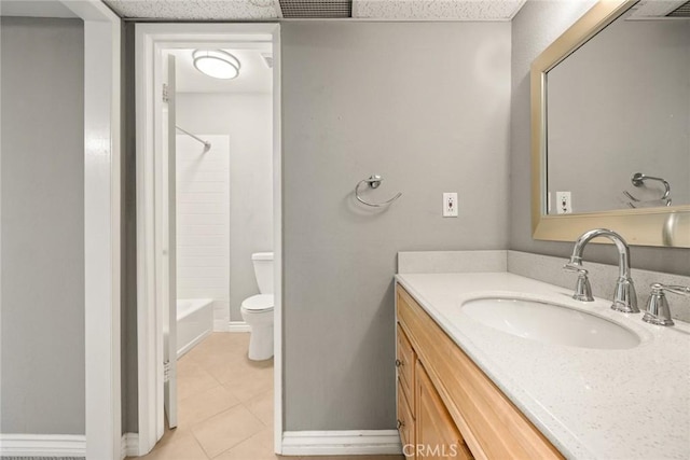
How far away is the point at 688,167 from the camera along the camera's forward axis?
0.65 meters

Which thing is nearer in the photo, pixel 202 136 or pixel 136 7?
pixel 136 7

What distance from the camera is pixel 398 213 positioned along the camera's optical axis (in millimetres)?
1325

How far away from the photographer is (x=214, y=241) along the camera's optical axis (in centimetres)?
273

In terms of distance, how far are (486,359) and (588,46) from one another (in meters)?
1.11

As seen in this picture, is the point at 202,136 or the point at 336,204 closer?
the point at 336,204

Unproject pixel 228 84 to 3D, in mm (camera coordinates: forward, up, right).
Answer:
(2523, 1349, -1084)

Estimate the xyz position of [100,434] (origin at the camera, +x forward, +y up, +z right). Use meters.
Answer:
(1.22, -0.92, -1.09)

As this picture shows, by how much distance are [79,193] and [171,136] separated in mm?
503

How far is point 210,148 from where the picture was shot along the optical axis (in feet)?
8.87

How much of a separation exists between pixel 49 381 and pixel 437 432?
178 centimetres

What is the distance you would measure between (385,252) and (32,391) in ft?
5.98

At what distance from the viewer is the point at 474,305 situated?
2.94 feet

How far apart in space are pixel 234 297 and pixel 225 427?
1418 mm

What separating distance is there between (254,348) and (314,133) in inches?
68.2

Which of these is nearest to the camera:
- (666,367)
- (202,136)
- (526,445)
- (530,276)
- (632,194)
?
(526,445)

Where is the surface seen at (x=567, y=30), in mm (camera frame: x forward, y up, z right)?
(976, 715, 798)

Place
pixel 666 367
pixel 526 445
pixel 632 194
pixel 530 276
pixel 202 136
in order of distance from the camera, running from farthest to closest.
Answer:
pixel 202 136, pixel 530 276, pixel 632 194, pixel 666 367, pixel 526 445

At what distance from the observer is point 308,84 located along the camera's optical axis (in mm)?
1305

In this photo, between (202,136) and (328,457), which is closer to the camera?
(328,457)

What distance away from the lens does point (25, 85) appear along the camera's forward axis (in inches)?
50.9

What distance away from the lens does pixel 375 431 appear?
130 cm

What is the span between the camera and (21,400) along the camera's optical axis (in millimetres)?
1305
